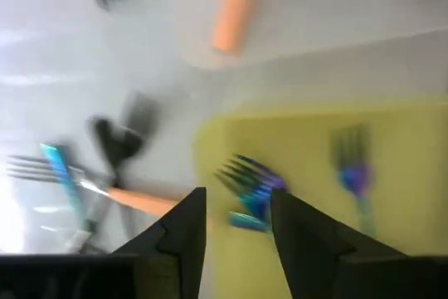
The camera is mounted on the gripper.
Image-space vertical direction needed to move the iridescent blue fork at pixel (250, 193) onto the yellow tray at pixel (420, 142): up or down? up
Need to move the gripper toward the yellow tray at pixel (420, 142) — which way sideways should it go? right
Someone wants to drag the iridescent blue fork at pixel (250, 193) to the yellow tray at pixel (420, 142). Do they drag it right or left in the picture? right
